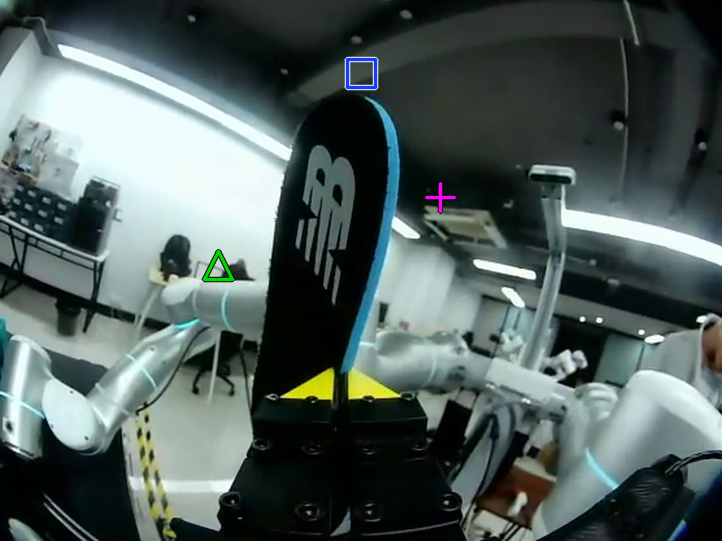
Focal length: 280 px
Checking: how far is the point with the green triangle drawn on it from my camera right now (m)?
around 2.90m

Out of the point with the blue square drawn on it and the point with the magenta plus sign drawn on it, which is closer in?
the point with the blue square drawn on it

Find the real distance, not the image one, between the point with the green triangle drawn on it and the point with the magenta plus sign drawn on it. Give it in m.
around 3.29m

